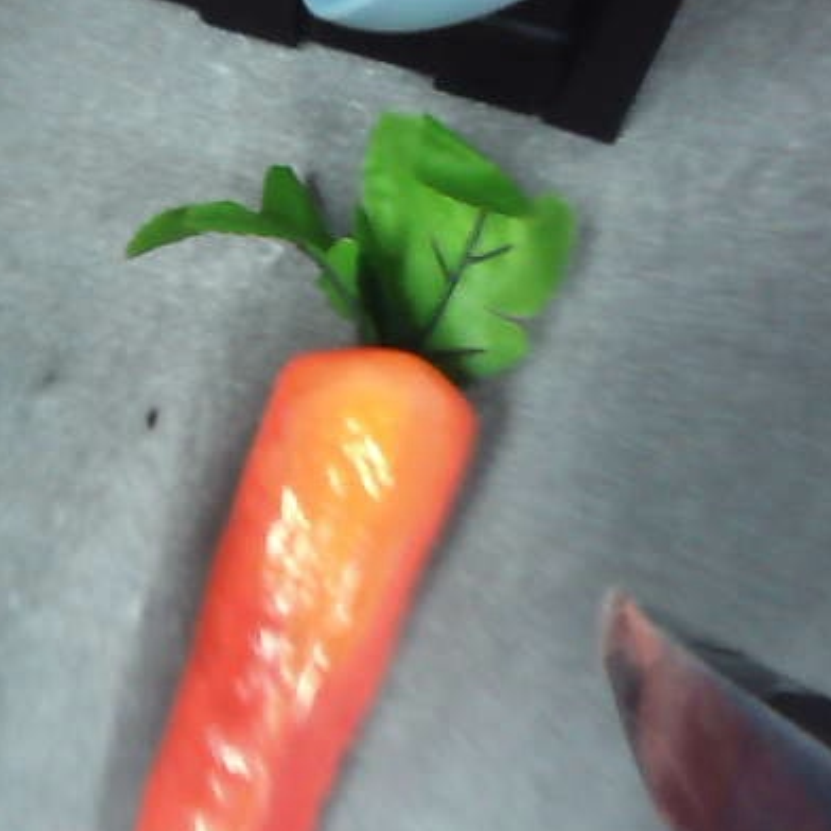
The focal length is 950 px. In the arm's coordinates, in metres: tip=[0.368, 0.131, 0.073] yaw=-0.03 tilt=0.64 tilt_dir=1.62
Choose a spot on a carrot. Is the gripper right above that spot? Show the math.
Carrot: at (316, 564)
Where the gripper would land: (286, 628)
Error right in the picture ≈ 0.005 m
Error up in the picture ≈ 0.010 m
Picture right, in the arm's axes = (cos(yaw), sin(yaw)) = (cos(-0.03), sin(-0.03)) = (1.000, -0.030)
Picture up, in the arm's axes = (-sin(yaw), cos(yaw)) = (0.030, 1.000)
Move = error right × picture right + error up × picture up = 0.005 × (1.000, -0.030) + 0.010 × (0.030, 1.000) = (0.005, 0.010) m
New position = tip + move = (0.368, 0.131) + (0.005, 0.010) = (0.373, 0.141) m
Distance to move = √(0.005² + 0.010²) = 0.011 m
Lined up (within 0.02 m)? 0.011 < 0.02, so yes
